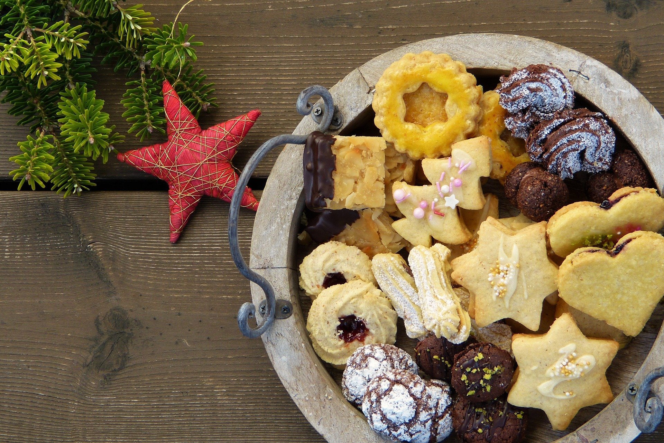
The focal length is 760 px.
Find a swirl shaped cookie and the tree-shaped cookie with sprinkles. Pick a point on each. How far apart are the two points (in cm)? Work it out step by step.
Swirl shaped cookie: at (573, 143), depth ~ 35.6 cm
Tree-shaped cookie with sprinkles: at (443, 195), depth ~ 38.2 cm
Offset across the image ~ 6.2 cm
Depth offset = 38.2 - 35.6 = 2.6 cm
Straight-line distance = sqrt(offset across the image**2 + depth offset**2) = sqrt(6.2**2 + 2.6**2) = 6.7 cm
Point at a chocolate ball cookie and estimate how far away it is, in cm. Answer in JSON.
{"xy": [372, 368], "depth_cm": 37.6}
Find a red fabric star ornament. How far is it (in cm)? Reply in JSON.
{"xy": [193, 159], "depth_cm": 41.3}
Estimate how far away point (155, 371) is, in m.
0.449
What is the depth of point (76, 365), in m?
0.456
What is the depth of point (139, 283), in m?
0.450
